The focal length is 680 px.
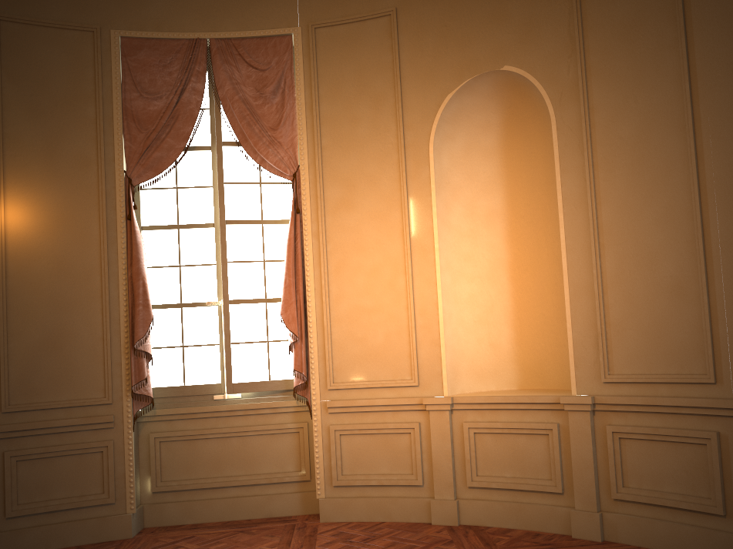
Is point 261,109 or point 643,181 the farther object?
point 261,109

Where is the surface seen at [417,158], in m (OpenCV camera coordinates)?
(0.37, -0.85, 5.03)

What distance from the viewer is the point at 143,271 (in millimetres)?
5088

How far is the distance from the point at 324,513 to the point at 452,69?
336 centimetres

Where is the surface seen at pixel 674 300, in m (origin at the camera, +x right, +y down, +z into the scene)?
(1.76, 0.15, 3.82)

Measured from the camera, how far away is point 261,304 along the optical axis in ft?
17.6

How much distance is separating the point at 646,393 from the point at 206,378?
10.6 feet

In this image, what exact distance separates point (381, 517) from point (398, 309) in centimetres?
151

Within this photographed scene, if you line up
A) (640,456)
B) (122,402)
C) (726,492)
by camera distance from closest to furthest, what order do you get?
(726,492), (640,456), (122,402)

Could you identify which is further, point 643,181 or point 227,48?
point 227,48

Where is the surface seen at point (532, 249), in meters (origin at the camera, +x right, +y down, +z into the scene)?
(1.23, -0.19, 5.00)

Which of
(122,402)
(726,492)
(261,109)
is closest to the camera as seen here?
(726,492)

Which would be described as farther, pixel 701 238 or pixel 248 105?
pixel 248 105

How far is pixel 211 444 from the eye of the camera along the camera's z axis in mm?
5318

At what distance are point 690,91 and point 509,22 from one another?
1.45 meters

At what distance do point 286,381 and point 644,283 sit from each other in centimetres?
276

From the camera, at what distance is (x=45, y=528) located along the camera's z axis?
4.77m

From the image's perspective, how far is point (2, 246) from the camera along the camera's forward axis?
489 cm

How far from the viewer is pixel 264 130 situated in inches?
212

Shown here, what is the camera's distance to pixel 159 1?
543 cm

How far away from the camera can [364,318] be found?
5.08 metres

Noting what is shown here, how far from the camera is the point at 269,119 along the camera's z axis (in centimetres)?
538

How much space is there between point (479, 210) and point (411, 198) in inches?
21.4
